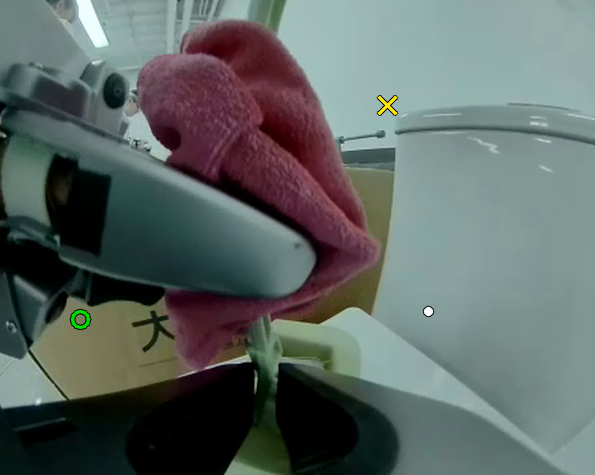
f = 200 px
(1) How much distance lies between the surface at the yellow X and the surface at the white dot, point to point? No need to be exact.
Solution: Roughly 52 centimeters.
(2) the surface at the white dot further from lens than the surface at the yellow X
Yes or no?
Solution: no
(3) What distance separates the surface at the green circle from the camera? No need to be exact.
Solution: Looks like 20 centimeters.
